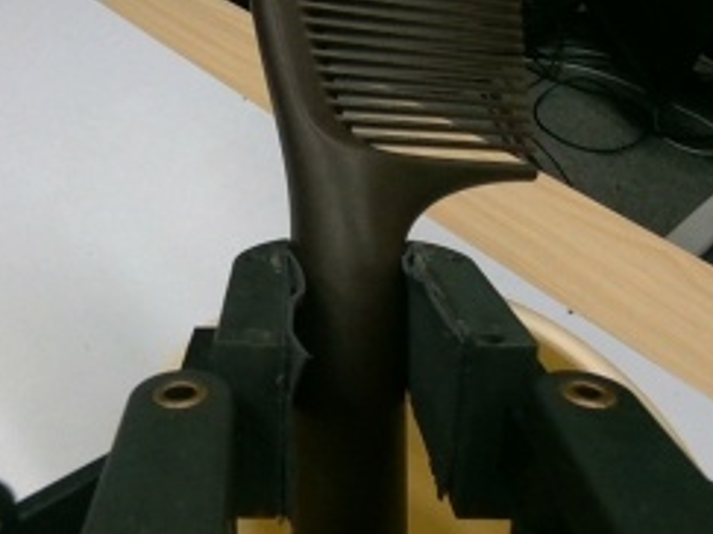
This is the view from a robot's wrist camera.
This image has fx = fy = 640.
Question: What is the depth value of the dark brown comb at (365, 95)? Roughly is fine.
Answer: Roughly 103 millimetres from the viewpoint.

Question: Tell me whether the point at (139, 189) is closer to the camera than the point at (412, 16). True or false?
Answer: false

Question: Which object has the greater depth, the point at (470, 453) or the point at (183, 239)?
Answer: The point at (183, 239), I'd say.

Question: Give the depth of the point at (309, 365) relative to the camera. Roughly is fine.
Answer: It's roughly 97 millimetres from the lens.

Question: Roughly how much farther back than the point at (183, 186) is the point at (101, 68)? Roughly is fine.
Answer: The point at (101, 68) is 63 millimetres farther back.

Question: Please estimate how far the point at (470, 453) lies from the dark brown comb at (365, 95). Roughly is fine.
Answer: Looks like 57 millimetres.

